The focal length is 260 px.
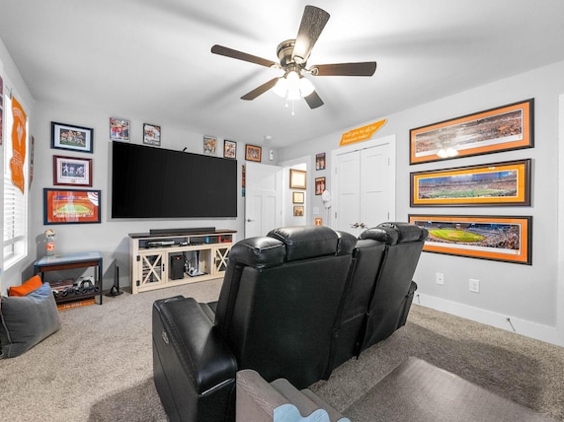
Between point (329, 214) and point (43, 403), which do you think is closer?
point (43, 403)

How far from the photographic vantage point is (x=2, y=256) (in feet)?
7.08

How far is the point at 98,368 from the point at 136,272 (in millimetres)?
1752

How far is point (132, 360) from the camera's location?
195 cm

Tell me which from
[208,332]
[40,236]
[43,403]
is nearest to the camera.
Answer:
[208,332]

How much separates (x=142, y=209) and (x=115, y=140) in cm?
102

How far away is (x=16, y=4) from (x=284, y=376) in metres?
2.81

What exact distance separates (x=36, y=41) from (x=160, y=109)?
1423mm

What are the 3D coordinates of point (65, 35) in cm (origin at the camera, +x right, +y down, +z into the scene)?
(-164, -134, 205)

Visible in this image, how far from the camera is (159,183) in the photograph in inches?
156

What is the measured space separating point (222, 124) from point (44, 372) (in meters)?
3.35

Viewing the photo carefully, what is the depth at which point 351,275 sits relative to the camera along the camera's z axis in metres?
1.47

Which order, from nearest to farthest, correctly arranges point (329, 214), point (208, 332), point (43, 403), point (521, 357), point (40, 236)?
point (208, 332) → point (43, 403) → point (521, 357) → point (40, 236) → point (329, 214)

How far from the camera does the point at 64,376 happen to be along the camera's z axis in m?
1.76

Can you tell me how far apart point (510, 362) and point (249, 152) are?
14.8 ft

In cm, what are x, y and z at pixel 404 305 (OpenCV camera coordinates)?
(105, 81, 224)

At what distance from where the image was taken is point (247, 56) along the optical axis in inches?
72.2

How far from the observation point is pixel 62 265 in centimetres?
288

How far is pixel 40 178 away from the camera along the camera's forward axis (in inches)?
130

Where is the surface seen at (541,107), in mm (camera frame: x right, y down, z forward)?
(2363, -938, 2342)

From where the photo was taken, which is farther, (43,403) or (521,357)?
(521,357)

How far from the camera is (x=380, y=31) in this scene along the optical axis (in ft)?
6.31

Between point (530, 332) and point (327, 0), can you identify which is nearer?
point (327, 0)
